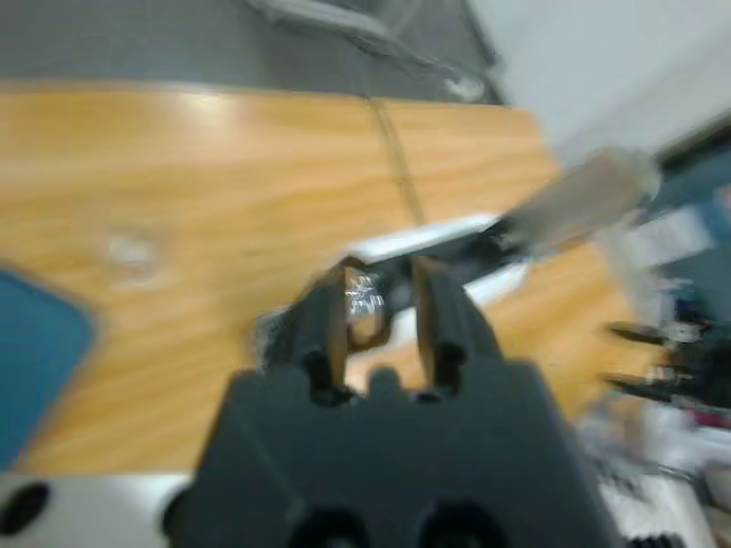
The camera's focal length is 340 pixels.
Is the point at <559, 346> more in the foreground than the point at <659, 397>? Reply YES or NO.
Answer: NO
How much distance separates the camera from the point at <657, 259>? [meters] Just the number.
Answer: 1.97
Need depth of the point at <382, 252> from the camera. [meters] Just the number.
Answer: 0.28
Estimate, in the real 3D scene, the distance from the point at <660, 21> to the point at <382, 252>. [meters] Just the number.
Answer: 2.47
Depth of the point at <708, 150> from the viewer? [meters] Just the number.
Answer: 1.78
